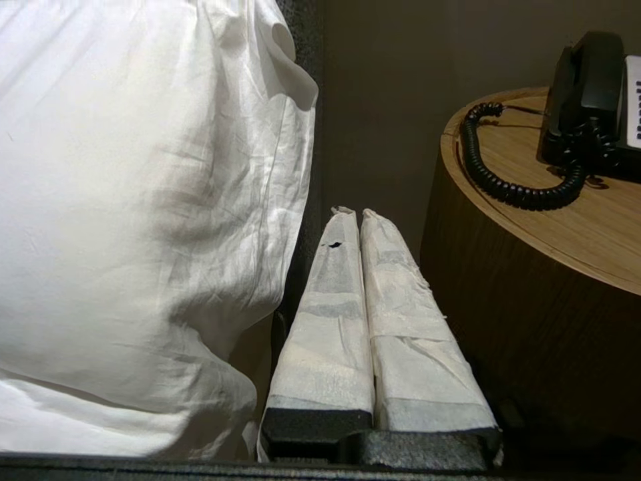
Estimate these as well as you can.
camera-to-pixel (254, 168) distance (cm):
39.3
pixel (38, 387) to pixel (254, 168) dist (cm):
23.2
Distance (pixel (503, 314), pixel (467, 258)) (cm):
5.9
